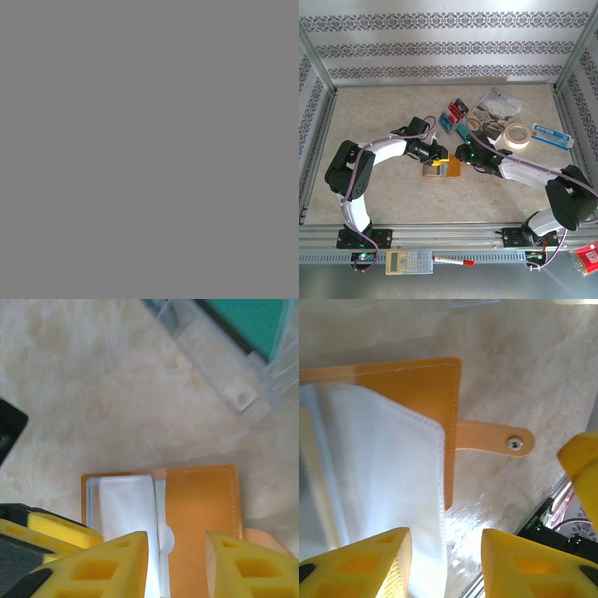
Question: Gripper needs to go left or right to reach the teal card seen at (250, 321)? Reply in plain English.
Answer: I'm going with right.

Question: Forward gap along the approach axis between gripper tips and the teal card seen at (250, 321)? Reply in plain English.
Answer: Close to 6.1 centimetres.

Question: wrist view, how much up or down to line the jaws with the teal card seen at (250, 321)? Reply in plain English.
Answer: 7.8 centimetres up in the tool frame.

